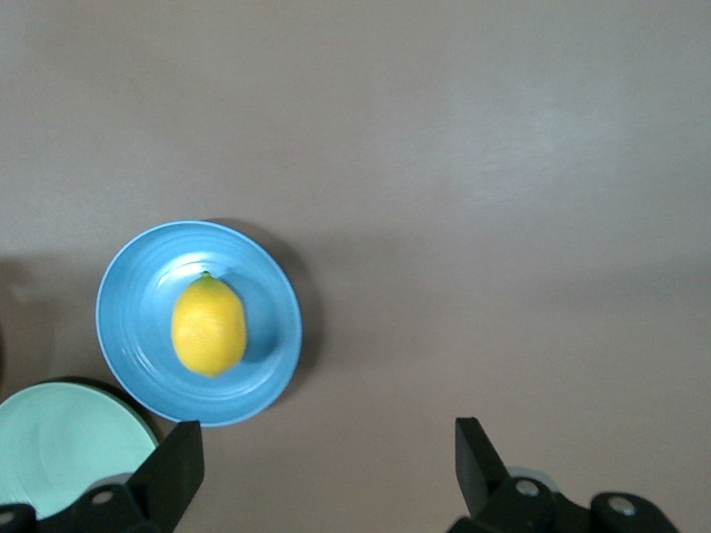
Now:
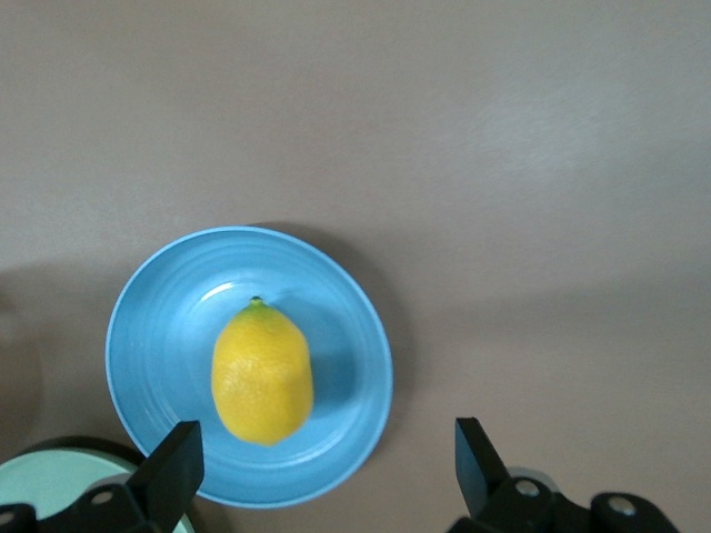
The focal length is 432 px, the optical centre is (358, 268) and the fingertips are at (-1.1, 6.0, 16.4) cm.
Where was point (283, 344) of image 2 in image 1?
[221, 303]
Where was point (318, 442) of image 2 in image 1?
[250, 379]
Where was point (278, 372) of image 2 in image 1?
[216, 322]
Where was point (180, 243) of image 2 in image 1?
[151, 232]
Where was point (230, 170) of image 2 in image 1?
[191, 180]
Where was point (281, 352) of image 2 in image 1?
[220, 309]
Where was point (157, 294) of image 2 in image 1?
[135, 269]
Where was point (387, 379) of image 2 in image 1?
[297, 335]
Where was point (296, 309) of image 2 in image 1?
[236, 282]
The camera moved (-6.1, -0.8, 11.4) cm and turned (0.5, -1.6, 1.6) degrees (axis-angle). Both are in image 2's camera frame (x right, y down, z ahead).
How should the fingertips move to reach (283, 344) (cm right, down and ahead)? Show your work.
Same point in image 1: (221, 303)
Lens distortion: small
Without the rotation = (221, 303) rotated by (-0.5, 1.6, -1.6) degrees = (235, 310)
Disparity in x = 235 − 283 = -48 px
Pixels from centre = 235 − 358 = -123 px
Depth = (focal length × move right − pixels from centre × move ahead) ÷ disparity = (432 × (-6.1) − (-123) × 11.4) ÷ (-48) = (-2635.2 − (-1402.2)) ÷ (-48) = -1233 ÷ (-48) = 25.7 cm
Right of the camera = (x − centre x) × depth ÷ focal length = (283 − 358) × 25.7 ÷ 432 = -4.5 cm
Down from the camera = (y − centre y) × depth ÷ focal length = (344 − 268) × 25.7 ÷ 432 = 4.5 cm
From the fingertips = (right, down, depth) − fingertips = (-4.5, 4.5, 25.7) − (-1.1, 6.0, 16.4) = (-3.4, -1.5, 9.3) cm
Between the fingers? no
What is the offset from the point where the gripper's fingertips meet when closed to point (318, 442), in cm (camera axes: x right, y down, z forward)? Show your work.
Same point in image 1: (250, 379)
Lens distortion: small
Without the rotation = (250, 379) rotated by (-0.5, 1.6, -1.6) degrees = (266, 385)
Disparity in y = 385 − 442 = -57 px
Pixels from centre = 385 − 268 = 117 px
Depth = (focal length × move down − pixels from centre × move ahead) ÷ disparity = (432 × (-0.8) − 117 × 11.4) ÷ (-57) = (-345.6 − 1333.8) ÷ (-57) = -1679.4 ÷ (-57) = 29.5 cm
Right of the camera = (x − centre x) × depth ÷ focal length = (318 − 358) × 29.5 ÷ 432 = -2.7 cm
Down from the camera = (y − centre y) × depth ÷ focal length = (442 − 268) × 29.5 ÷ 432 = 11.9 cm
From the fingertips = (right, down, depth) − fingertips = (-2.7, 11.9, 29.5) − (-1.1, 6.0, 16.4) = (-1.6, 5.9, 13.1) cm
Between the fingers? no
